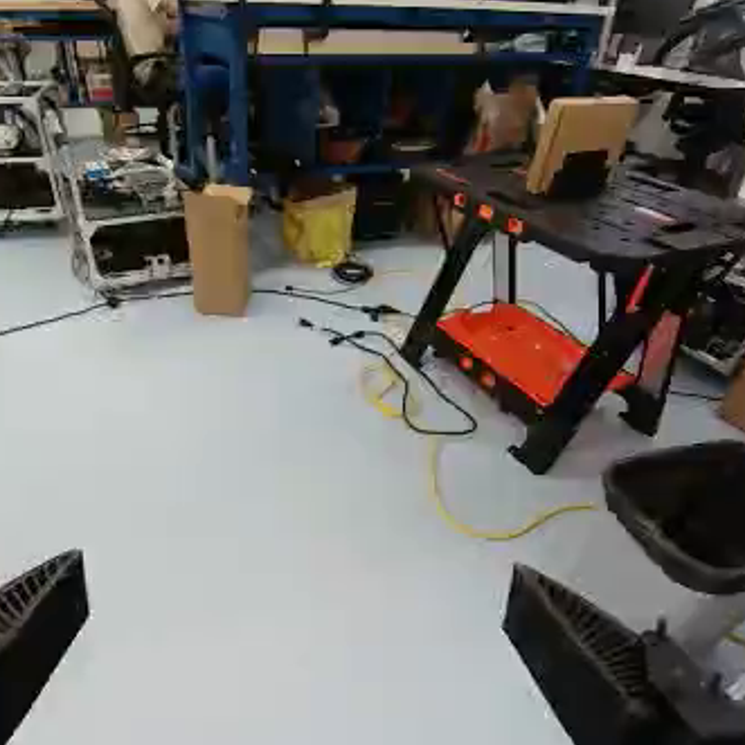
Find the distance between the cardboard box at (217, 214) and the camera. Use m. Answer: 2.065 m
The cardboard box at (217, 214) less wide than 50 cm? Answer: yes
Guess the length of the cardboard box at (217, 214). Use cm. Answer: 48.9 cm
